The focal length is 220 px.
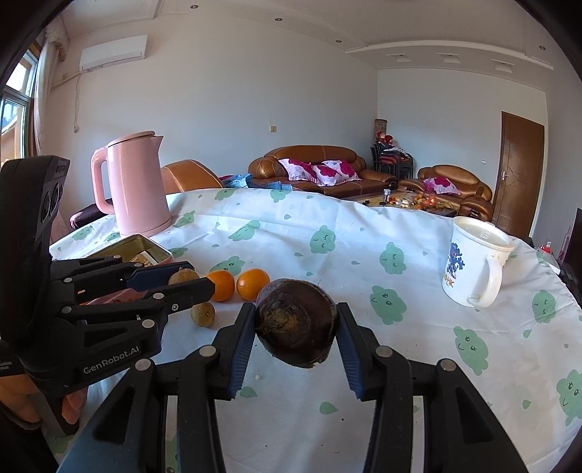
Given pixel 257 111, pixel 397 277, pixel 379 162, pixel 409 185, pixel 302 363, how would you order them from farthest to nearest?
pixel 379 162
pixel 409 185
pixel 257 111
pixel 397 277
pixel 302 363

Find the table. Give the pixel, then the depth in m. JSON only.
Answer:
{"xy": [363, 233], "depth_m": 0.363}

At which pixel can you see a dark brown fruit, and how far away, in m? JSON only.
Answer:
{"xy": [295, 326], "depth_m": 0.101}

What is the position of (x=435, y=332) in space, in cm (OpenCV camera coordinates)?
(15.3, 8.8, 19.4)

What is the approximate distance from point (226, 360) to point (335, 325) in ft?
0.179

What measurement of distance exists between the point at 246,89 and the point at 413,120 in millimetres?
3071

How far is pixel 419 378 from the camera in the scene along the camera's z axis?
6.3 cm

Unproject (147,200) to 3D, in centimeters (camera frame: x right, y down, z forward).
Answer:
(-31.3, -10.7, 39.7)

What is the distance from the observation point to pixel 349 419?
0.412 feet

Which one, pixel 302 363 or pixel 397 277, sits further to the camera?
pixel 397 277

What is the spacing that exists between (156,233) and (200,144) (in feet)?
7.554

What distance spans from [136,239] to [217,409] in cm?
31.5

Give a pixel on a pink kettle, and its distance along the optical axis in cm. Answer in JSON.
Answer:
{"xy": [134, 185], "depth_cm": 36.7}

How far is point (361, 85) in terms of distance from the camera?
3286mm

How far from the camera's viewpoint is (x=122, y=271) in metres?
0.132

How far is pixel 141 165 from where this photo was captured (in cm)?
36.0

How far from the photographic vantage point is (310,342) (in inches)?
3.85

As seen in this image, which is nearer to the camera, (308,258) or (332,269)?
(332,269)

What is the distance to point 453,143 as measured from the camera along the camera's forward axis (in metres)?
2.831

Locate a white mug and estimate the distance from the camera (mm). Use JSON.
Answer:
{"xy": [473, 267], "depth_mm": 203}

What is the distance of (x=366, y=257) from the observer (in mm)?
342
